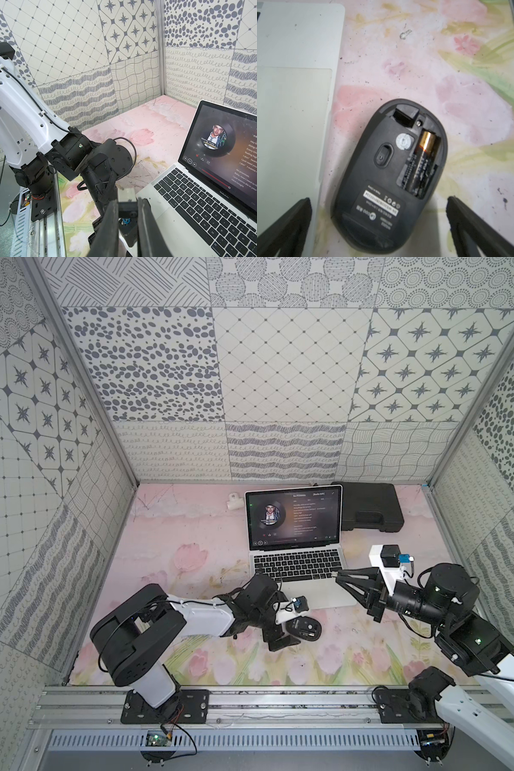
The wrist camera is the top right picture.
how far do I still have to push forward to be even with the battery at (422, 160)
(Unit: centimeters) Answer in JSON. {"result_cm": 1.1}
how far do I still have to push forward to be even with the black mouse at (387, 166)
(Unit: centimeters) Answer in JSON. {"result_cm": 0.7}
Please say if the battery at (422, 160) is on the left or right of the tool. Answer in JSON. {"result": "right"}
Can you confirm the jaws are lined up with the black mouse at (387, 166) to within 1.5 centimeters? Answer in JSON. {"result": false}
